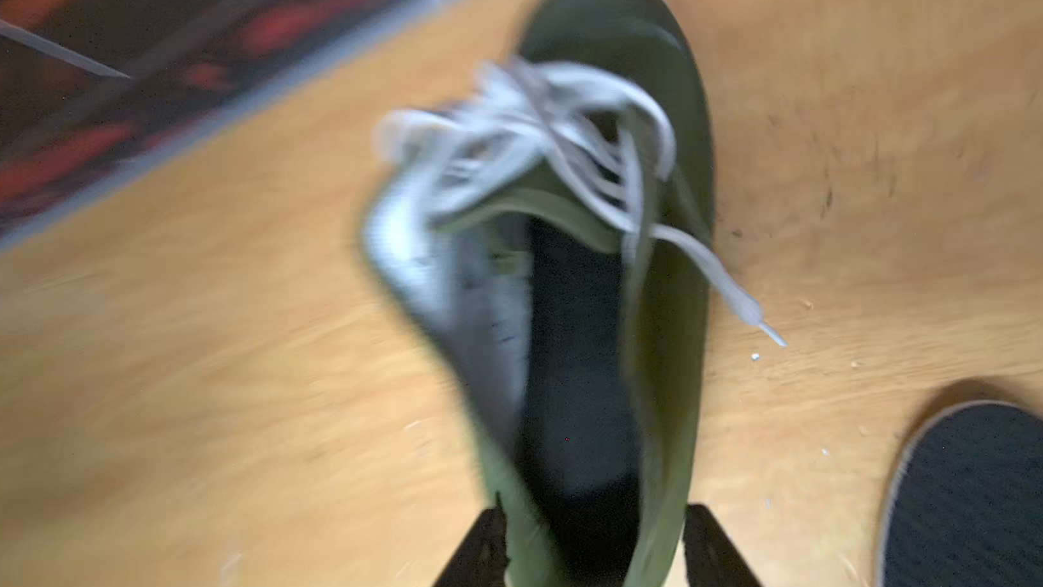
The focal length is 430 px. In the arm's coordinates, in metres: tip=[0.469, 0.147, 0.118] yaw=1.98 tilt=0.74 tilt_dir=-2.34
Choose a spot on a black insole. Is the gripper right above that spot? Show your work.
Black insole: at (1016, 543)
Going straight down, the gripper lands at: (656, 459)
Error right in the picture ~ 0.122 m
Error up in the picture ~ -0.018 m
Picture right, in the arm's axes = (cos(yaw), sin(yaw)) = (cos(1.98), sin(1.98)) = (-0.398, 0.917)
Picture up, in the arm's axes = (-sin(yaw), cos(yaw)) = (-0.917, -0.398)
Move = error right * picture right + error up * picture up = 0.122 * (-0.398, 0.917) + (-0.018) * (-0.917, -0.398) = (-0.032, 0.119) m
Goal = tip + move = (0.469, 0.147) + (-0.032, 0.119) = (0.437, 0.266) m
Length of the move = sqrt((-0.032)**2 + 0.119**2) = 0.123 m
Lined up (within 0.02 m)? 0.123 >= 0.02, so no
